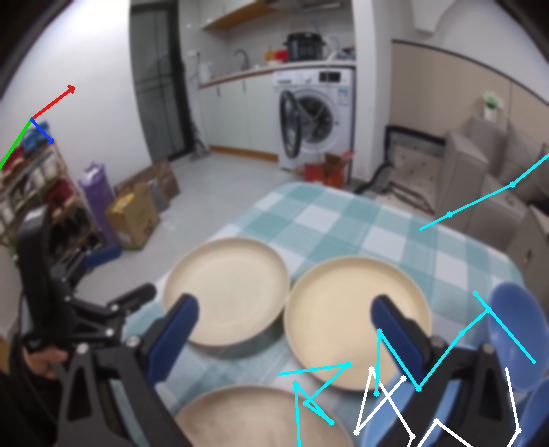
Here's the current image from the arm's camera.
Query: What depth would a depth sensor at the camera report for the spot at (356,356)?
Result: 21.8 centimeters
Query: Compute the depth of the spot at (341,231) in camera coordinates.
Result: 40.4 centimeters
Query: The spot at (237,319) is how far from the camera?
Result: 27.3 centimeters
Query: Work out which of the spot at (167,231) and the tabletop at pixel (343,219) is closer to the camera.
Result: the tabletop at pixel (343,219)
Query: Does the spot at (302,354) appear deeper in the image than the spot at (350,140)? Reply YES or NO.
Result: NO
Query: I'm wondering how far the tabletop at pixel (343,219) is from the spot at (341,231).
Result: 3.6 centimeters
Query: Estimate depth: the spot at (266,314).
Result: 26.8 centimeters
